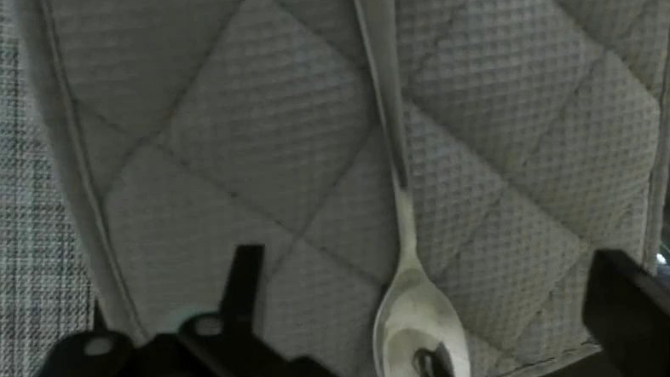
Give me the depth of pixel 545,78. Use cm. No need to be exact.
20
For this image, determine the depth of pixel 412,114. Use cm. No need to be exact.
19
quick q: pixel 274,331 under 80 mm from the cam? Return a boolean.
false
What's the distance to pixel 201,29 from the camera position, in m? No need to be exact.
0.16
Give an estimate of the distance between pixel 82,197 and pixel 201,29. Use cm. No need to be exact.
6
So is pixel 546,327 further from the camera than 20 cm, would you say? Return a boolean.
true
